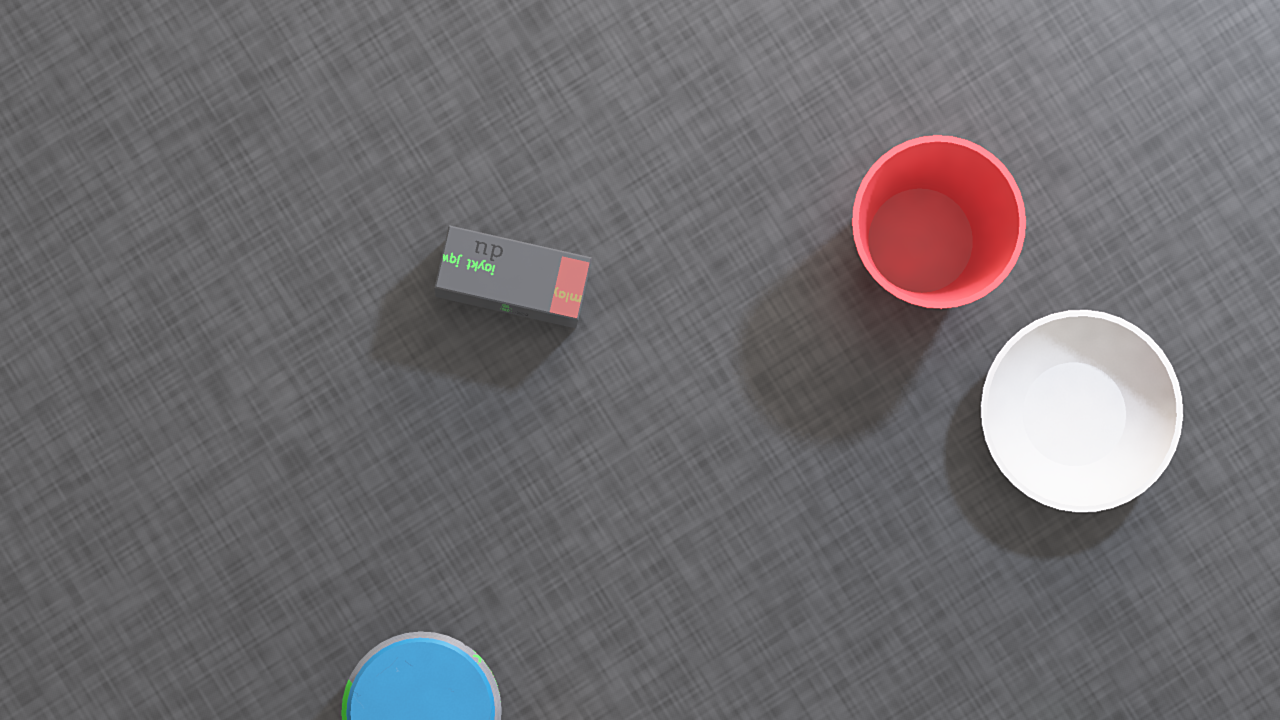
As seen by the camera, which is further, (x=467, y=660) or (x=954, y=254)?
(x=954, y=254)

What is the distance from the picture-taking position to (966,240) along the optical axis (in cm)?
198.6

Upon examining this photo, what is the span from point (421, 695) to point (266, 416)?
0.648 feet

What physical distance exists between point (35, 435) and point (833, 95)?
1.444 ft

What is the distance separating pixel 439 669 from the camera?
1.85 m

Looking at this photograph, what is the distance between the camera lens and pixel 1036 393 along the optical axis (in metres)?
1.98

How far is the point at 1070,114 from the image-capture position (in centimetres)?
199.8

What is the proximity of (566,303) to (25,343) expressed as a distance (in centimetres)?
27.7

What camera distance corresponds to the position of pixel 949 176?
1958mm

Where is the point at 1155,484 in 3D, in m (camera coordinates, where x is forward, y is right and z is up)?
(1.984, 0.262, -0.063)

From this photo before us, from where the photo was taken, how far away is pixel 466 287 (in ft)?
6.33

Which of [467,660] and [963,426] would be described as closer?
[467,660]

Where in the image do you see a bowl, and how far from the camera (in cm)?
(1082,411), 198.2 cm

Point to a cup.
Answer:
(939,221)

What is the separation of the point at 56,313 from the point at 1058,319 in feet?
1.66

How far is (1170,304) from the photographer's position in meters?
1.99

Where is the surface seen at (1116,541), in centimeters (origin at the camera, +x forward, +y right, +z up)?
(198.1, 24.2, -9.2)

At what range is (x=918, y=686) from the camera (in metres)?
1.97
